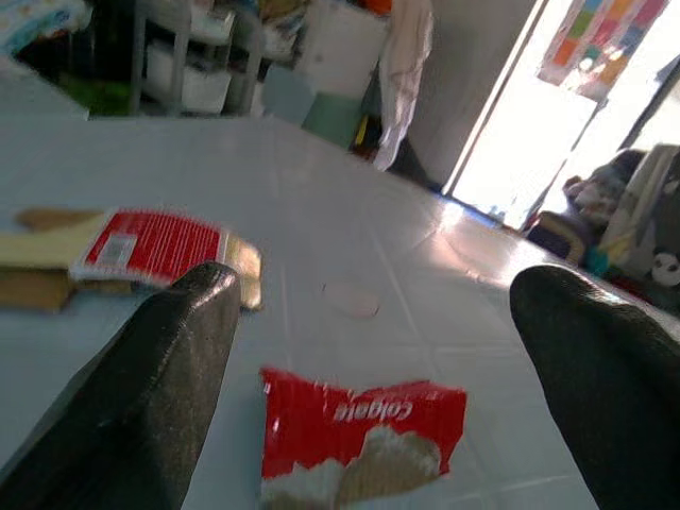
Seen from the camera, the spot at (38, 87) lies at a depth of 118 cm.
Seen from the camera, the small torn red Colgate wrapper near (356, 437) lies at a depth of 21 cm.
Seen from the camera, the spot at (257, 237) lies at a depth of 40 cm.
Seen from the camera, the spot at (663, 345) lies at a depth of 7 cm.
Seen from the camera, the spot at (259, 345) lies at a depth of 28 cm.
